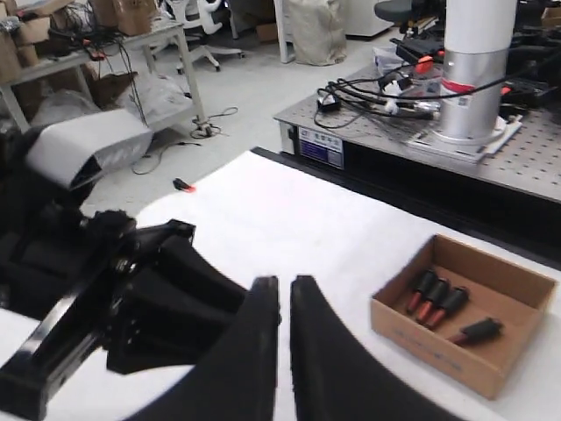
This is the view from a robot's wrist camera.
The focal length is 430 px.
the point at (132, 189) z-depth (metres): 2.419
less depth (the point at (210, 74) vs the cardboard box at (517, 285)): cardboard box at (517, 285)
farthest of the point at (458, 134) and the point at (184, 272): point at (458, 134)
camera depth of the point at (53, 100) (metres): 2.296
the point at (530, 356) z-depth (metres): 0.478
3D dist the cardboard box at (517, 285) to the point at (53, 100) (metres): 2.415
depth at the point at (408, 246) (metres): 0.664
